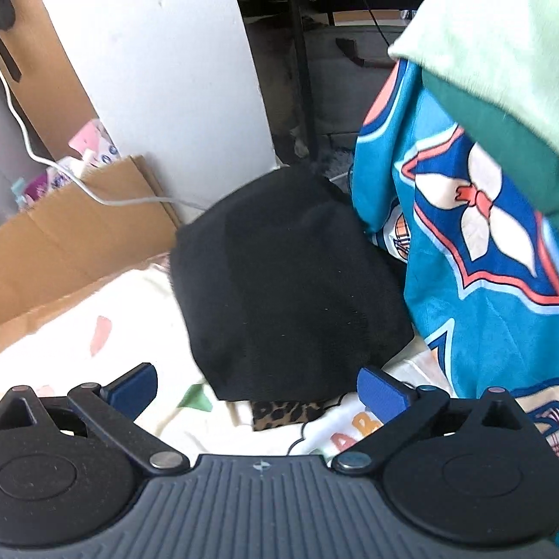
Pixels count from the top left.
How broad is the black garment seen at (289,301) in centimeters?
28.0
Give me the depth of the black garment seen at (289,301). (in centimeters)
37.9
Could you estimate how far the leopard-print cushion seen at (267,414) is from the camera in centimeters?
38.3
